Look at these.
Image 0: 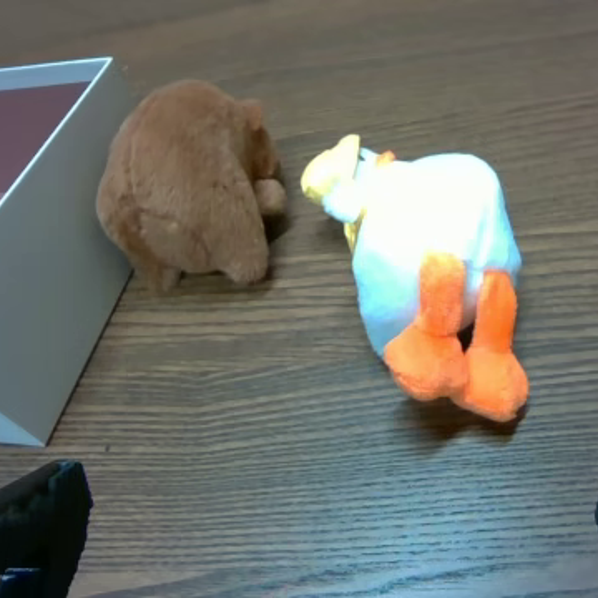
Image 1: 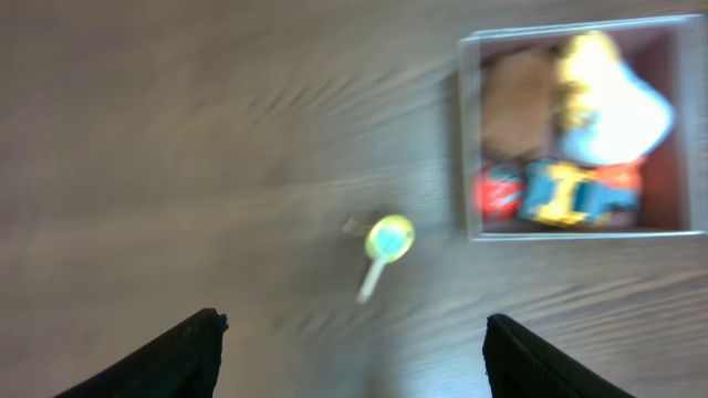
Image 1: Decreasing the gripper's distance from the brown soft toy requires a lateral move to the right.
